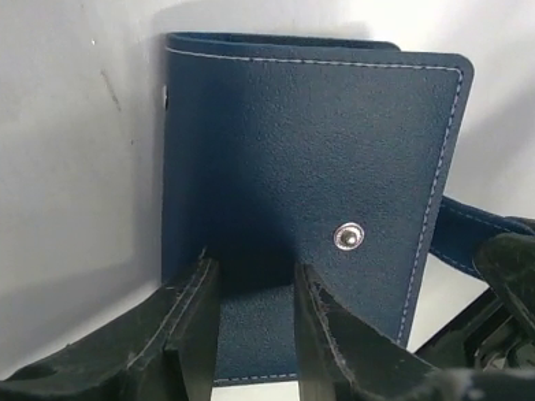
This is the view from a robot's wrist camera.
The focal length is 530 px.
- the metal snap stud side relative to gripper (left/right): Right.
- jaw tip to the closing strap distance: 72 mm.
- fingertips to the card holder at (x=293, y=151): 34 mm.
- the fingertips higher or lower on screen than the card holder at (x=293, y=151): Lower.
